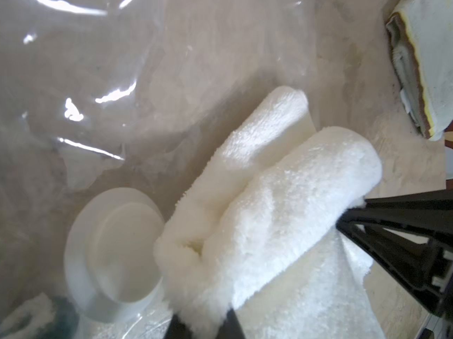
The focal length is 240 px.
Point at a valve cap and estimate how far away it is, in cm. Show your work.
Pixel: (116, 254)
Endpoints: (111, 322), (115, 188)
Apparent span = sqrt((115 - 111)^2 + (322 - 188)^2) = 134 px
Physical span ≈ 6.7 cm
Distance = focal length * physical span / apparent span = 240 * 6.7 / 134 = 12.0 cm
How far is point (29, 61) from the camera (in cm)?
10.2
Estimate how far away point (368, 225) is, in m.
0.187
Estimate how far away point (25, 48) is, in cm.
10.1
